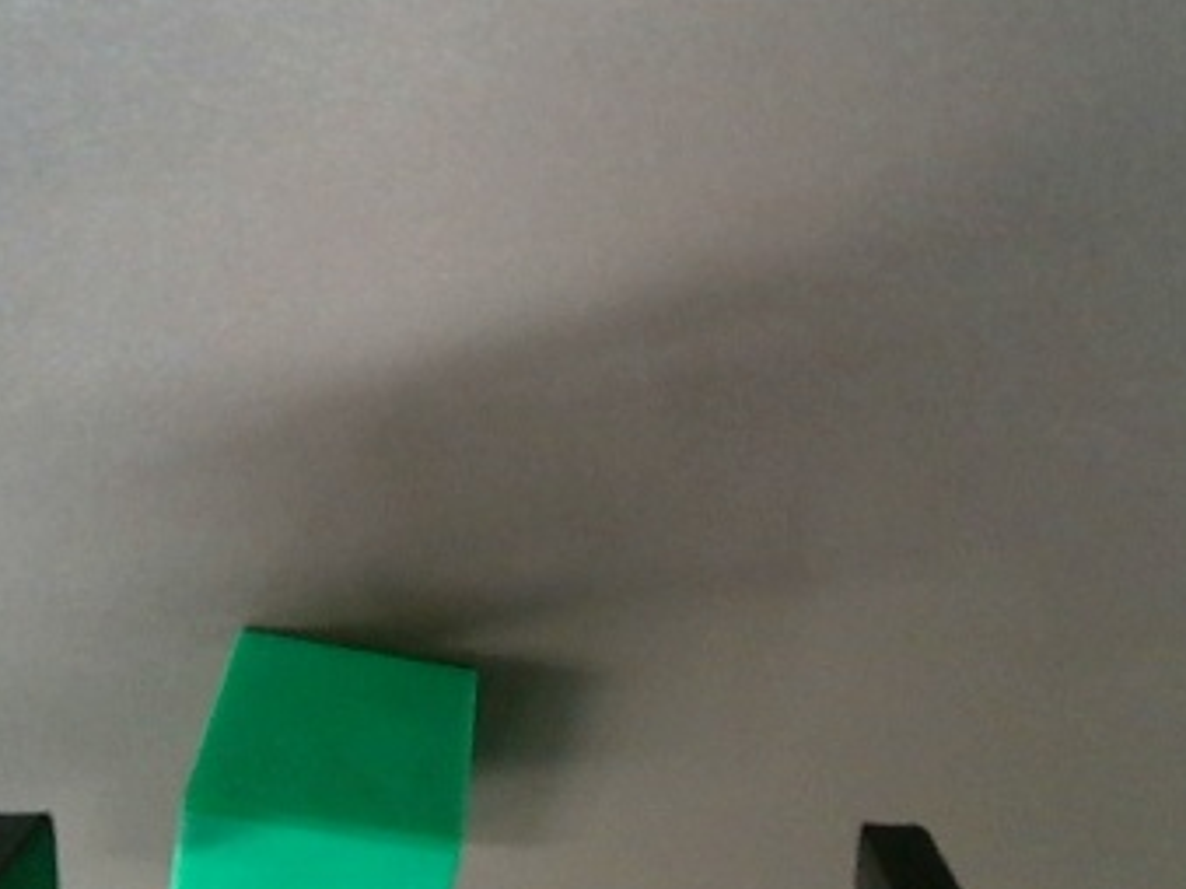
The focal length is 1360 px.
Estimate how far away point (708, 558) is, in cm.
17.8
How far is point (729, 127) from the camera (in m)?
0.153
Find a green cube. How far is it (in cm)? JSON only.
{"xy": [327, 810], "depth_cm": 16.6}
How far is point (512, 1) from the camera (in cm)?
14.8
